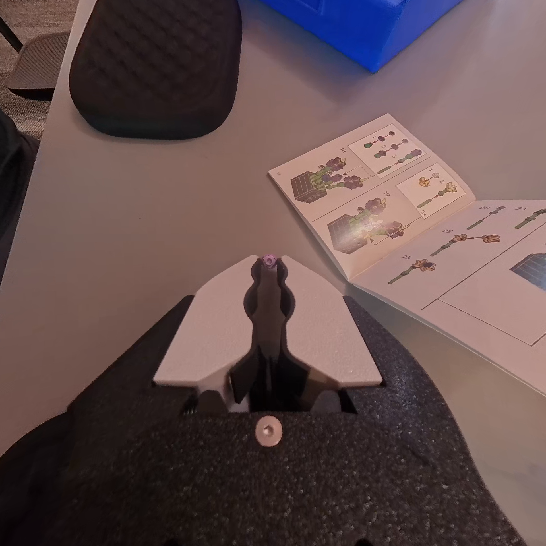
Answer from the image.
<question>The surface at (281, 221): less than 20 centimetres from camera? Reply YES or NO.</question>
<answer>YES.</answer>
